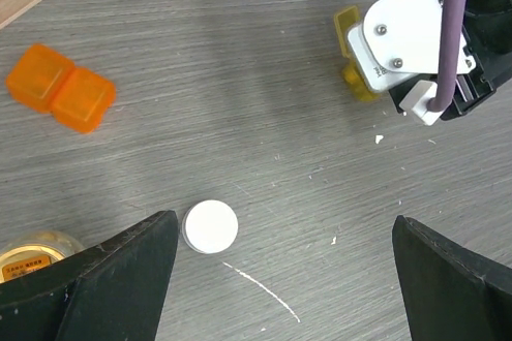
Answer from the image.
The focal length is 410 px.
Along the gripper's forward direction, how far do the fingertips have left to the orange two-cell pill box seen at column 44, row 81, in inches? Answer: 5 in.
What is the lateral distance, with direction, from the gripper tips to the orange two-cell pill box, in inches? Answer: For the orange two-cell pill box: 6 in to the left.
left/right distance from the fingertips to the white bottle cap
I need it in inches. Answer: Around 2 in to the left.
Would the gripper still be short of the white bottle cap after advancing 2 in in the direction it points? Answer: yes
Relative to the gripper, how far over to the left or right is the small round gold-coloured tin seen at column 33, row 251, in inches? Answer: 4 in to the left, roughly.
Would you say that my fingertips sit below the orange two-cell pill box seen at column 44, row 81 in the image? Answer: Yes.
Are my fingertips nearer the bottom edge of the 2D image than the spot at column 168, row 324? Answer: No.
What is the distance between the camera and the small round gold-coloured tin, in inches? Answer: Looks like 7 in.
